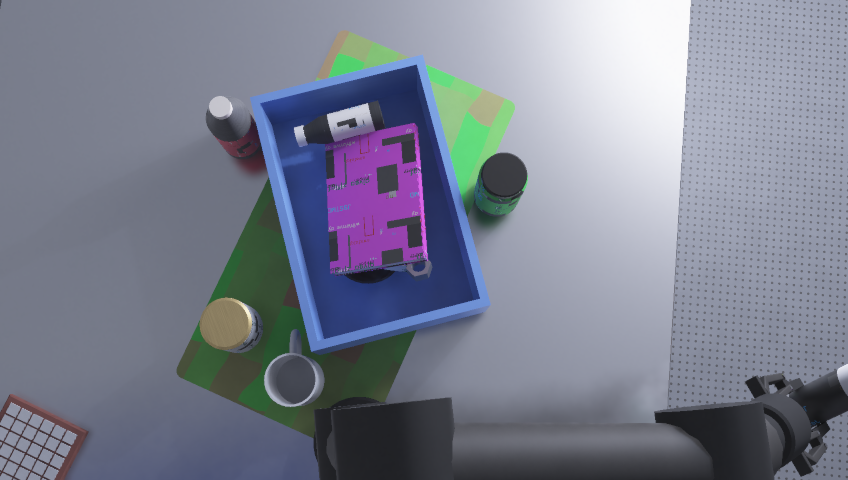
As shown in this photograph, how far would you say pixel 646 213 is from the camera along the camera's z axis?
1.520m

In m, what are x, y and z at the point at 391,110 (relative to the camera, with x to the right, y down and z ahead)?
(-0.051, -0.204, 1.539)

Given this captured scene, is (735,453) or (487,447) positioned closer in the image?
(487,447)

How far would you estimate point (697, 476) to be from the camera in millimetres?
859

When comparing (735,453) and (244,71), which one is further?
(244,71)

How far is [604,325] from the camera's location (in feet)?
4.897

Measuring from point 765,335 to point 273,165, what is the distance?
144.1 cm

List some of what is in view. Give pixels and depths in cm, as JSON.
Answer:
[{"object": "bottle", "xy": [341, 125], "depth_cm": 143.0}, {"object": "can", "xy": [231, 325], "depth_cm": 137.8}]

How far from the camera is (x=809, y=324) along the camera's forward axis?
2351 mm

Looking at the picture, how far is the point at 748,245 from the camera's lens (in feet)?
7.810

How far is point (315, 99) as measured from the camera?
4.812ft

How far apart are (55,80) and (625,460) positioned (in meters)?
1.130

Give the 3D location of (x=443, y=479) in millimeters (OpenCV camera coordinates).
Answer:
(15, 188, 765)

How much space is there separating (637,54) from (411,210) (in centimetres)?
47.2

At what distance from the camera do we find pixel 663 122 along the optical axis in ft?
5.063

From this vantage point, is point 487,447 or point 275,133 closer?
point 487,447

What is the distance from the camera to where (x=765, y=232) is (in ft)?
7.828

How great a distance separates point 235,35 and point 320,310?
1.520 ft
